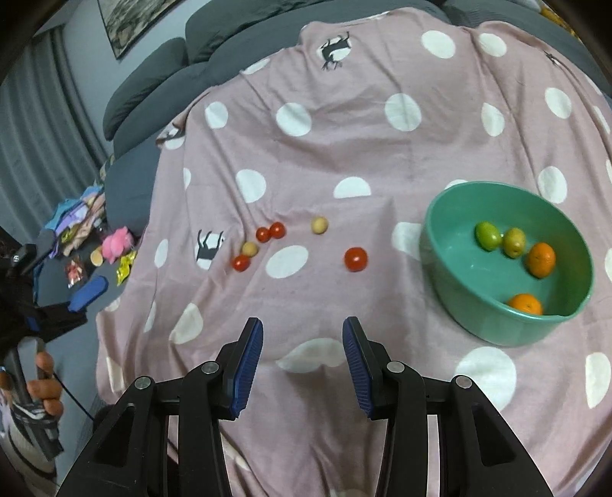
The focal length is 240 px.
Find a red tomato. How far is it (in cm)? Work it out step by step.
Position in the image: (355, 257)
Endpoints: (356, 247), (356, 271)
Apparent span = 271 − 247 = 24 px
True span ≈ 3.1 cm
Depth = focal length × true span ÷ apparent span = 240 × 3.1 ÷ 24 = 31.0 cm
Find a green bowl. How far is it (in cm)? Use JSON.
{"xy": [459, 285], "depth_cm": 15.1}
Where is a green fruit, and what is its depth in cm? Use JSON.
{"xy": [487, 235], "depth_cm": 23.1}
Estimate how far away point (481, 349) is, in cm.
16.5
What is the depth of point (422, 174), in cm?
37.4
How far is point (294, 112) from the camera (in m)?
0.374
